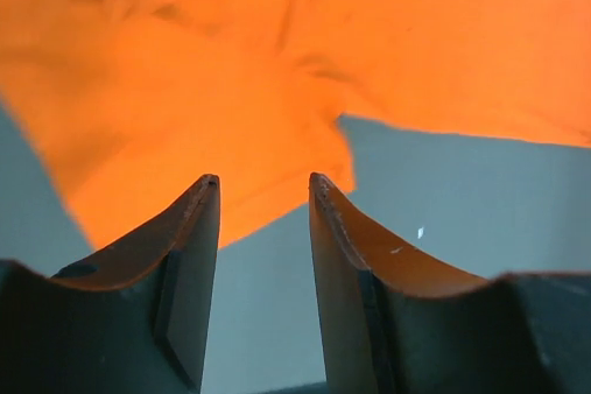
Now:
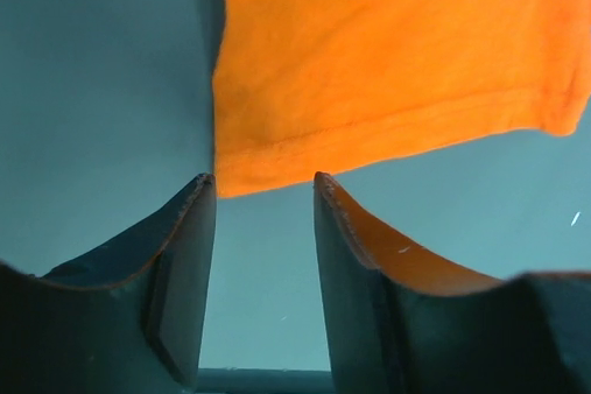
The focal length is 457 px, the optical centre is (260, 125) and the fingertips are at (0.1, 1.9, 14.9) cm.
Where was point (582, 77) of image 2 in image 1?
[338, 153]
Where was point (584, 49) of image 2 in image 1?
[329, 138]
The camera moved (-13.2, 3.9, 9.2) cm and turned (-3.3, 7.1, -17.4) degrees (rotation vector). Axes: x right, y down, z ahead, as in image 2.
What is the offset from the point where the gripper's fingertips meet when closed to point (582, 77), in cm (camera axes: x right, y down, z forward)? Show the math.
Same point in image 1: (338, 153)
Lens distortion: small
With the camera's turn undone = (338, 153) rotated by (3.3, -7.1, 17.4) degrees = (274, 140)
Disparity in x = 274 - 582 = -308 px
Pixels from centre = 274 - 260 = 14 px
Depth = (focal length · move right - pixels from centre · move ahead) / disparity = (457 · (-13.2) - 14 · 9.2) / (-308) = (-6032.4 - 128.8) / (-308) = -6161.2 / (-308) = 20.0 cm
Right of the camera ≈ 14.3 cm
Down from the camera ≈ -2.1 cm
From the fingertips = (right, down, depth) - fingertips = (14.3, -2.1, 20.0) - (0.1, 1.9, 14.9) = (14.2, -4.0, 5.1) cm
Between the fingers? no
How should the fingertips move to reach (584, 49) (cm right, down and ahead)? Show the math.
Same point in image 1: (329, 138)
Lens distortion: small
With the camera's turn undone = (329, 138) rotated by (3.3, -7.1, 17.4) degrees = (270, 123)
Disparity in x = 270 - 584 = -314 px
Pixels from centre = 270 - 260 = 10 px
Depth = (focal length · move right - pixels from centre · move ahead) / disparity = (457 · (-13.2) - 10 · 9.2) / (-314) = (-6032.4 - 92) / (-314) = -6124.4 / (-314) = 19.5 cm
Right of the camera ≈ 14.1 cm
Down from the camera ≈ -3.3 cm
From the fingertips = (right, down, depth) - fingertips = (14.1, -3.3, 19.5) - (0.1, 1.9, 14.9) = (14.0, -5.2, 4.6) cm
Between the fingers? no
